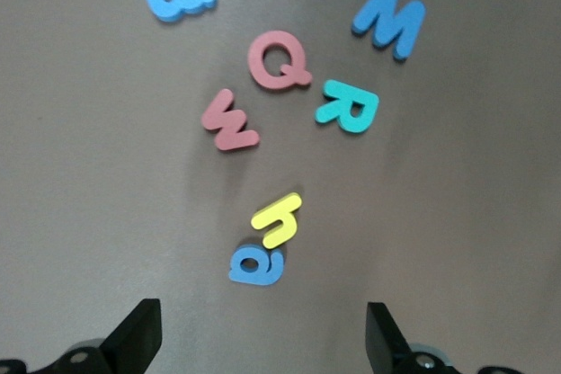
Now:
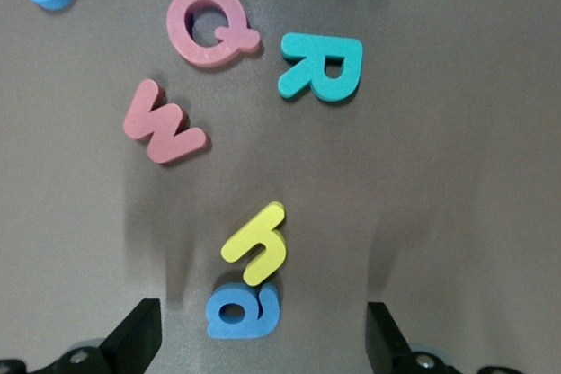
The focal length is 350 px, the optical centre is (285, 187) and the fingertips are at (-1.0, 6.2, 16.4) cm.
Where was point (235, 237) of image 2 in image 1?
[263, 212]
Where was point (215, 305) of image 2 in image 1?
[238, 257]
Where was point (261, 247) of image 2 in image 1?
[279, 222]
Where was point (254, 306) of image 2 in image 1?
[266, 263]
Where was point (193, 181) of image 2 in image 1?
[242, 167]
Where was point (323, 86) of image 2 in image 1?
[346, 121]
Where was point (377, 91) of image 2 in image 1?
[382, 132]
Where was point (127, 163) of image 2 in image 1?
[198, 145]
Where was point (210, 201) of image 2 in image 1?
[250, 183]
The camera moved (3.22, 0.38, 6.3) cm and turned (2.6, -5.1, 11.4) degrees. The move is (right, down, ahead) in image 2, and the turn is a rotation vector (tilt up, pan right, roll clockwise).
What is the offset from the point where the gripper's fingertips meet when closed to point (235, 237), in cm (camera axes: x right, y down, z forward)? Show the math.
In image 1: (263, 212)
Lens distortion: small
Without the rotation = (263, 212) rotated by (-2.6, 5.1, -11.4) degrees = (301, 229)
Shift in x = 301 - 235 = 66 px
Pixels from centre = 301 - 285 = 16 px
Depth = (focal length · move right - pixels from centre · move ahead) / shift = (350 · 3.22 - 16 · 6.3) / 66 = (1127 - 100.8) / 66 = 1026.2 / 66 = 15.5 cm
Right of the camera = (x - centre x) · depth / focal length = (235 - 285) · 15.5 / 350 = -2.2 cm
Down from the camera = (y - centre y) · depth / focal length = (237 - 187) · 15.5 / 350 = 2.2 cm
Offset = (right, down, depth) - fingertips = (-2.2, 2.2, 15.5) - (-1.0, 6.2, 16.4) = (-1.2, -4.0, -0.9) cm
If I closed now, would that point be between the fingertips? no
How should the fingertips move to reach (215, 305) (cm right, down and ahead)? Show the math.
In image 1: (238, 257)
Lens distortion: small
Without the rotation = (238, 257) rotated by (-2.6, 5.1, -11.4) degrees = (285, 278)
Shift in x = 285 - 215 = 70 px
Pixels from centre = 285 - 285 = 0 px
Depth = (focal length · move right - pixels from centre · move ahead) / shift = (350 · 3.22 - 0 · 6.3) / 70 = (1127 - 0) / 70 = 1127 / 70 = 16.1 cm
Right of the camera = (x - centre x) · depth / focal length = (215 - 285) · 16.1 / 350 = -3.2 cm
Down from the camera = (y - centre y) · depth / focal length = (305 - 187) · 16.1 / 350 = 5.4 cm
Offset = (right, down, depth) - fingertips = (-3.2, 5.4, 16.1) - (-1.0, 6.2, 16.4) = (-2.2, -0.8, -0.3) cm
If I closed now, would that point be between the fingertips? maybe
